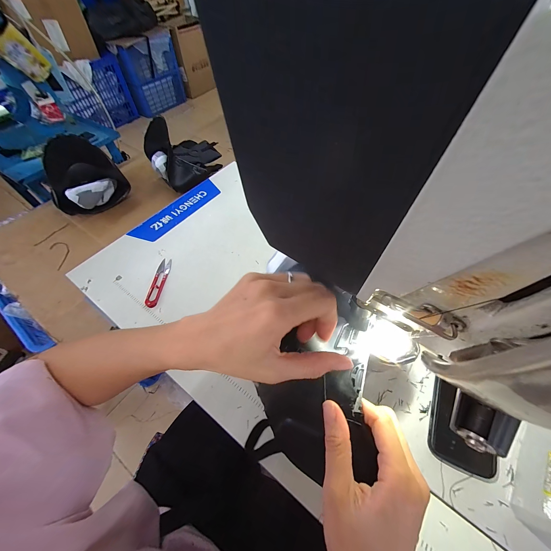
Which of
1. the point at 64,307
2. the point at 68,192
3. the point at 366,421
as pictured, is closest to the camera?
the point at 366,421

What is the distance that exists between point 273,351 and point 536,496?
16.53 inches

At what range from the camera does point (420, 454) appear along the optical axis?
331 millimetres

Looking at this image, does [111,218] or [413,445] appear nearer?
[413,445]

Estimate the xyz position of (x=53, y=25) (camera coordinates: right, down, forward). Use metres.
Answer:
(-1.488, -1.677, 1.564)

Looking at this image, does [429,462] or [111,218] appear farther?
[111,218]

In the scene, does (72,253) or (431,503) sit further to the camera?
(72,253)

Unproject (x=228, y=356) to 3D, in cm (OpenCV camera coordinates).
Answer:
(-3.6, 6.2, 17.9)

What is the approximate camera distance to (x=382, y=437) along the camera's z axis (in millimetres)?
184

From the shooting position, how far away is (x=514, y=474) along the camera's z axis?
1.032ft

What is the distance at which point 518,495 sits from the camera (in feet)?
0.996

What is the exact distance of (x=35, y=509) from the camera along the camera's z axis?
0.158 meters

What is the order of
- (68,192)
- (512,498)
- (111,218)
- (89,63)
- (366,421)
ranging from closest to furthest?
1. (366,421)
2. (512,498)
3. (68,192)
4. (111,218)
5. (89,63)

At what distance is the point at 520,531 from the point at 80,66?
2.910 m

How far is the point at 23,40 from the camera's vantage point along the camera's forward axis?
0.708 meters

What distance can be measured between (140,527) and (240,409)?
171mm

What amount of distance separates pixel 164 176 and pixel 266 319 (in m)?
0.832

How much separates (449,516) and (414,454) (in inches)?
2.69

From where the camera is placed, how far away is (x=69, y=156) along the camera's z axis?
0.686 meters

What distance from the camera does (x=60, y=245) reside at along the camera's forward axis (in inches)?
29.39

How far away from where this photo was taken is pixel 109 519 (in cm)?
20.7

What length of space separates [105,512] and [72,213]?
900 mm

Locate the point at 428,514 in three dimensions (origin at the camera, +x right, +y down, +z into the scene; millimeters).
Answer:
(200, 312, 304)
